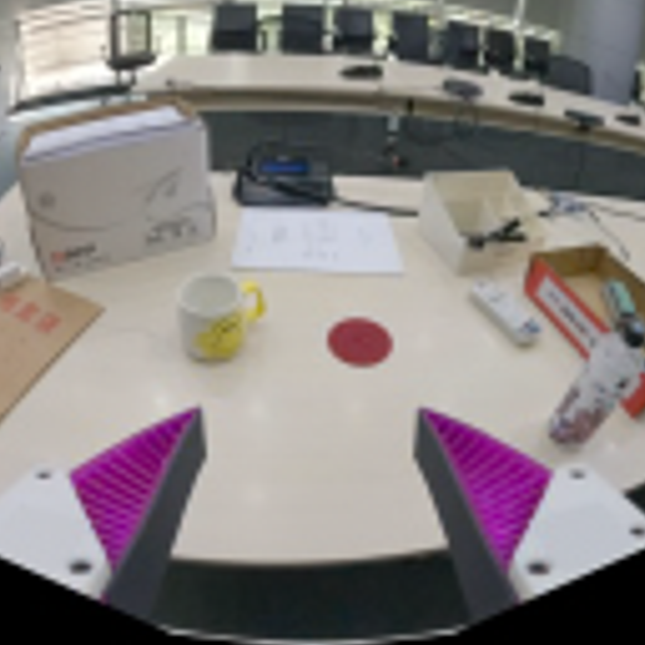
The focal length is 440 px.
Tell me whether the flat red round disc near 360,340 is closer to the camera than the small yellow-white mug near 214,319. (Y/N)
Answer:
N
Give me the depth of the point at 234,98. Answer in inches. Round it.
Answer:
69 in
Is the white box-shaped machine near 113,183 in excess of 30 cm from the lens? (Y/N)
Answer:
Y
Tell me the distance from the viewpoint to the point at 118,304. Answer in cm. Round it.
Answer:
63 cm
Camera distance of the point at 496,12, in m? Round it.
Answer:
4.66 m
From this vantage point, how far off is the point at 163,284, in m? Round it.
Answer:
0.67 m
